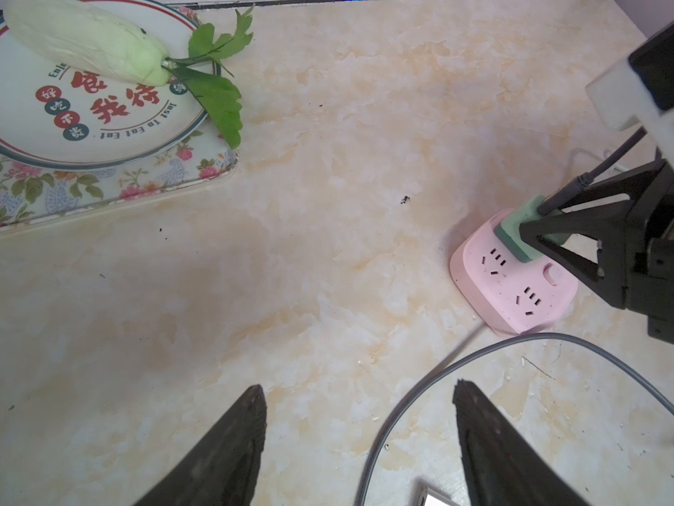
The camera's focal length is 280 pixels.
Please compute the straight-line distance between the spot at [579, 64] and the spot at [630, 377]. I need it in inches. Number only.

16.5

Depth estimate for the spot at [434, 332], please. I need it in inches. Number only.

9.8

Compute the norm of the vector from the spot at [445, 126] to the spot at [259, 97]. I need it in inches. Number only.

8.4

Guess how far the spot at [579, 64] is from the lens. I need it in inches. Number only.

15.7

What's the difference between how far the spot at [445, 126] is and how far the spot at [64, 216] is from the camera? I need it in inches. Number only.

3.5

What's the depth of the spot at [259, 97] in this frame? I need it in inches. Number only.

12.0

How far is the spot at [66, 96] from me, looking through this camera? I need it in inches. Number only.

10.6

